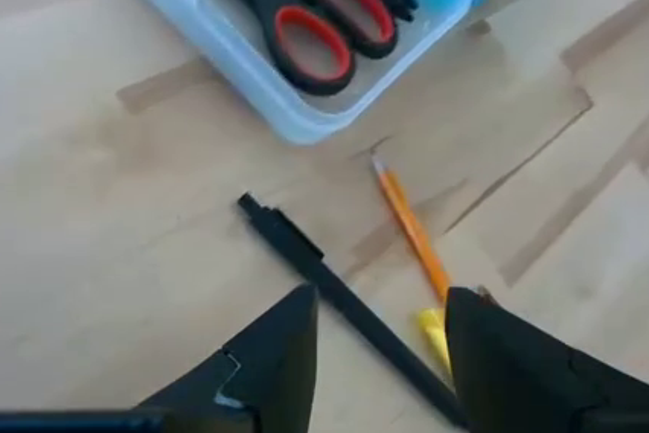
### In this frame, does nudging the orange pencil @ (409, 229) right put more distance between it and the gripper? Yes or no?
yes

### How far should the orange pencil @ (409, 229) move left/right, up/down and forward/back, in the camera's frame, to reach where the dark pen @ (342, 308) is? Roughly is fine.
33 mm to the left / 34 mm down / 27 mm back

